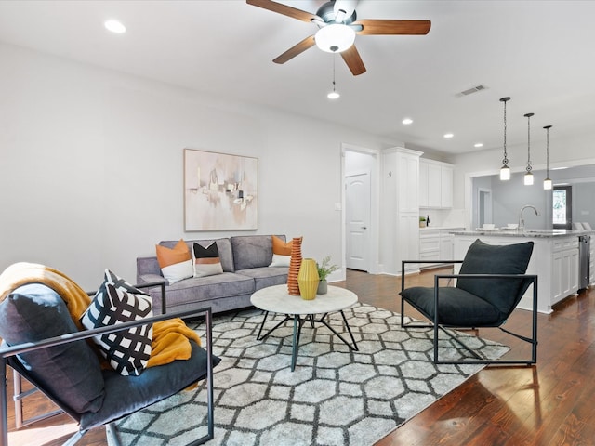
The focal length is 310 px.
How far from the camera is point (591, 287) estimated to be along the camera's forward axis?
4.63 m

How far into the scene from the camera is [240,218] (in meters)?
4.17

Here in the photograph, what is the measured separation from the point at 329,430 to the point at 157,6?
302 cm

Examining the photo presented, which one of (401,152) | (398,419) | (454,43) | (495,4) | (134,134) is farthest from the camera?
(401,152)

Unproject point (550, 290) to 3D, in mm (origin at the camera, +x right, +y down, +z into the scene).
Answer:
(2884, 767, 3482)

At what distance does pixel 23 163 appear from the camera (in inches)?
113

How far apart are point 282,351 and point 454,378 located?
124 centimetres

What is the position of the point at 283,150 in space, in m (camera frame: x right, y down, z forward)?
(-0.22, -1.11, 4.64)

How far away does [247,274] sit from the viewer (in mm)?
3504

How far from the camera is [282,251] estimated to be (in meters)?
4.06

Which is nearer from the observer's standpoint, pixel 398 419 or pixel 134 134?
pixel 398 419

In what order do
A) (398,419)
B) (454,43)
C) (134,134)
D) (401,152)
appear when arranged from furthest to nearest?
1. (401,152)
2. (134,134)
3. (454,43)
4. (398,419)

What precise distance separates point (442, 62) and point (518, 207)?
7616 millimetres

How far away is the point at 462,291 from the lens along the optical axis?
2598 millimetres

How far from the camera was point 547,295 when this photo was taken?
348 cm

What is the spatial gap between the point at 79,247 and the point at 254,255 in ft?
6.15

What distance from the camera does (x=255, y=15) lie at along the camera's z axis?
2.39 metres

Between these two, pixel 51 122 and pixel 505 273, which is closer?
pixel 505 273

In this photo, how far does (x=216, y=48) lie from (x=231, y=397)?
2.90 m

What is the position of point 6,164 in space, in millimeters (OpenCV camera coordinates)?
(-2670, -532, 2803)

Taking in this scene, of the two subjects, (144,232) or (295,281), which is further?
(144,232)

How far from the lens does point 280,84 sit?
3650 millimetres

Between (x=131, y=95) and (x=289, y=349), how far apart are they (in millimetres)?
3190
